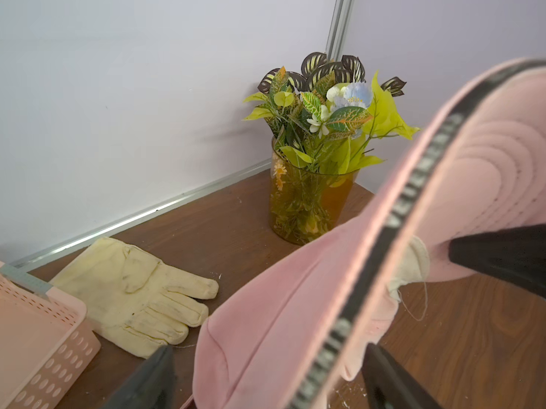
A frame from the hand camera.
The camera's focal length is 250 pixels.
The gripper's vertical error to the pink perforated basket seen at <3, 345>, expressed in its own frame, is 0.21 metres down.
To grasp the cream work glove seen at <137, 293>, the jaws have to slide left.
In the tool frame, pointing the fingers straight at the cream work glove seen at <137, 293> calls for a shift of 0.20 metres left and 0.19 metres down.
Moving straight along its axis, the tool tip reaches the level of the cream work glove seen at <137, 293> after 0.23 metres.
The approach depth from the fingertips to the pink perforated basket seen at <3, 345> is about 0.15 metres.
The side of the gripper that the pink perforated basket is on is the left.
